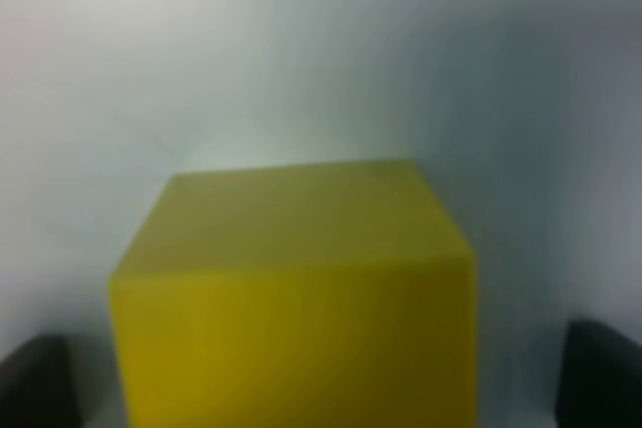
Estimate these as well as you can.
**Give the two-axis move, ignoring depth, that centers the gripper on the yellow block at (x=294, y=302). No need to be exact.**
3 millimetres to the left and 31 millimetres up

